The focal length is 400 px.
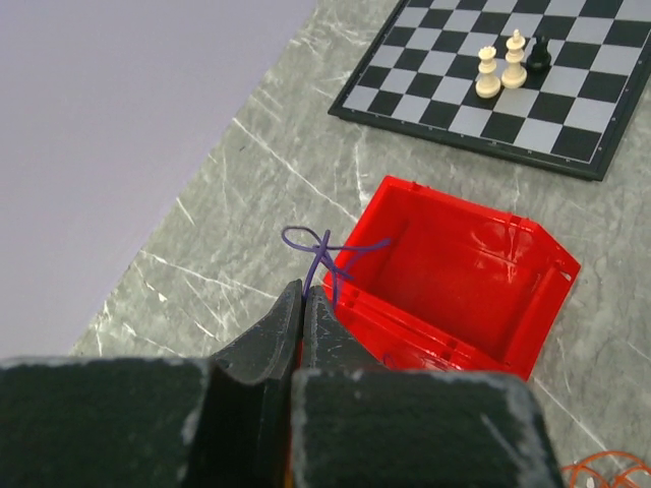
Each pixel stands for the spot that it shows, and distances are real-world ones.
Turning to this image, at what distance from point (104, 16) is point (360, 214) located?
0.354 meters

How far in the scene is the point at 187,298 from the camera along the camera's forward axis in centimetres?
50.6

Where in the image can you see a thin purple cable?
(324, 247)

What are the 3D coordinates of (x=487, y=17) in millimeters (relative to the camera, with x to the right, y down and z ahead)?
(201, -281, 483)

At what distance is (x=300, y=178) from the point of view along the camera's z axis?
1.693 ft

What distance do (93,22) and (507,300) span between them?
0.512 m

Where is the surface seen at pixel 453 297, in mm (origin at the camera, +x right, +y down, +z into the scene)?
(125, 49, 387)

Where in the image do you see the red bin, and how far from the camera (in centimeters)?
(463,208), 33.8 centimeters

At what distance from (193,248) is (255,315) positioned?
0.145 m

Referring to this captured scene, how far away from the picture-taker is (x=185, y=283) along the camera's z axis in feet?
1.698

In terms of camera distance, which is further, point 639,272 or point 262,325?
point 639,272

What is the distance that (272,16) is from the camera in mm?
596

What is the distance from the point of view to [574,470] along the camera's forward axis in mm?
305

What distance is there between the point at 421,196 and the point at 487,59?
0.548ft

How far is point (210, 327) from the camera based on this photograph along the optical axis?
0.477 metres

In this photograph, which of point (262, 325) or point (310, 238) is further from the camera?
point (310, 238)

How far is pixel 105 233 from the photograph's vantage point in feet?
1.729

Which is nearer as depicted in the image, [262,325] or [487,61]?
[262,325]

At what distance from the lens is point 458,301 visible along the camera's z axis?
38.4 centimetres
